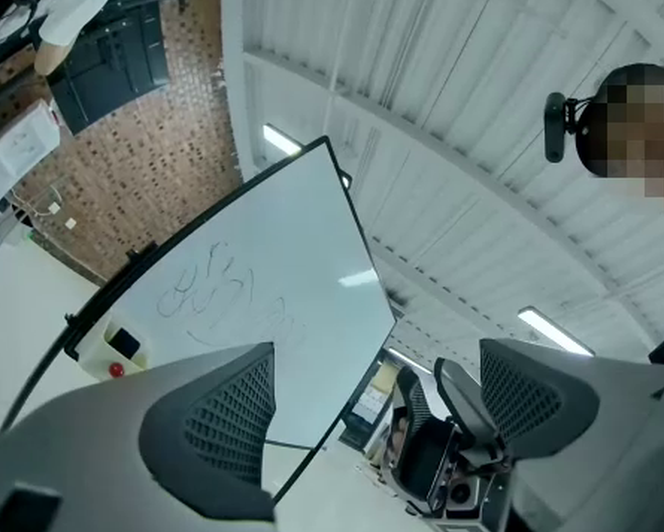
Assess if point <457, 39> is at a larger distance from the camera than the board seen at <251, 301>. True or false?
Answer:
true
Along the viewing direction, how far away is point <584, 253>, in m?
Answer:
approx. 1.184 meters
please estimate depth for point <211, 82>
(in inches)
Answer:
approx. 71.1 inches
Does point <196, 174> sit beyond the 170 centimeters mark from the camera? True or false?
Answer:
true
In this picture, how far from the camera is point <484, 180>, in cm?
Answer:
approx. 133.7 centimeters
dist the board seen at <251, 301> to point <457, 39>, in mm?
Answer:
approx. 1791 millimeters
